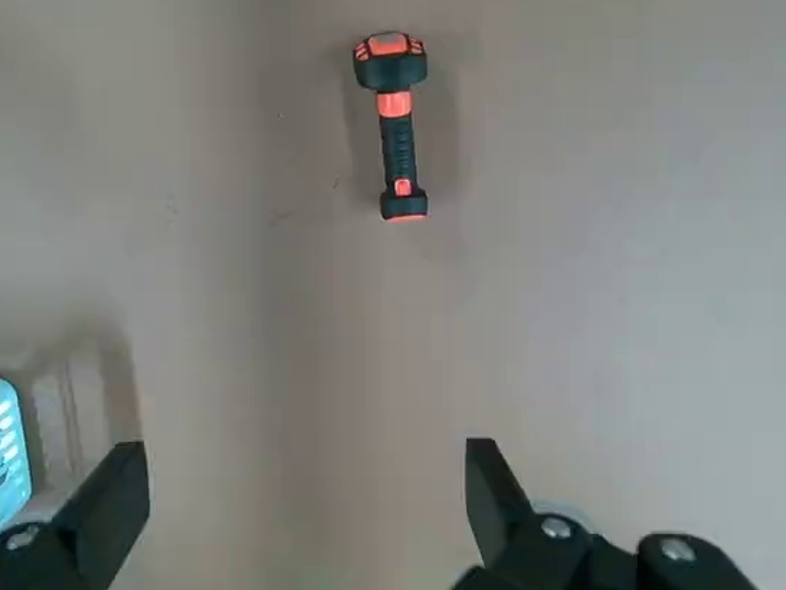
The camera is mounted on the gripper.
(1) The scanner is the target. How far do I shift sideways and vertically to align? (in centimeters)
Solution: 6.6 centimeters right, 11.5 centimeters up
(2) In the approach direction, what's the distance between the fingertips and the scanner? (in centimeters)
Solution: ~40.2 centimeters
